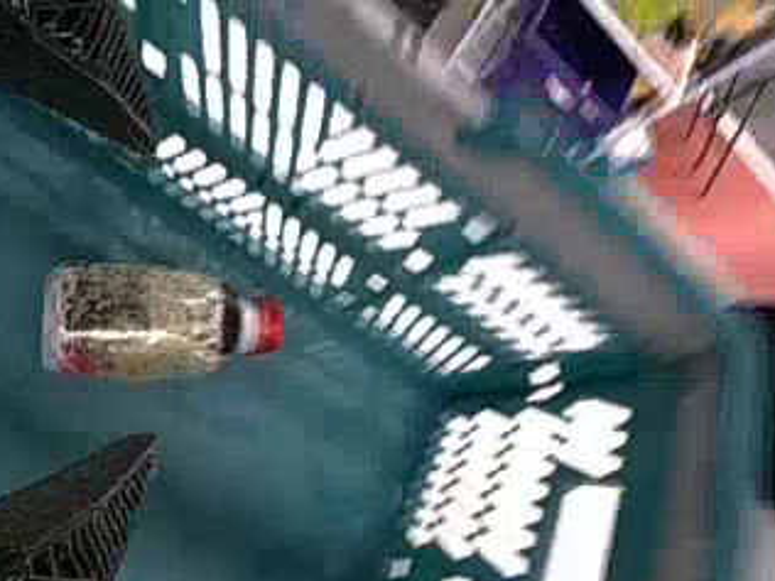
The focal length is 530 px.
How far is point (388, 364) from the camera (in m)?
0.428
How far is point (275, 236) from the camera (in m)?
0.348
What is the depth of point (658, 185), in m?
2.483
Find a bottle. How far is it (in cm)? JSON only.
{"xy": [143, 322], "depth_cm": 24.8}
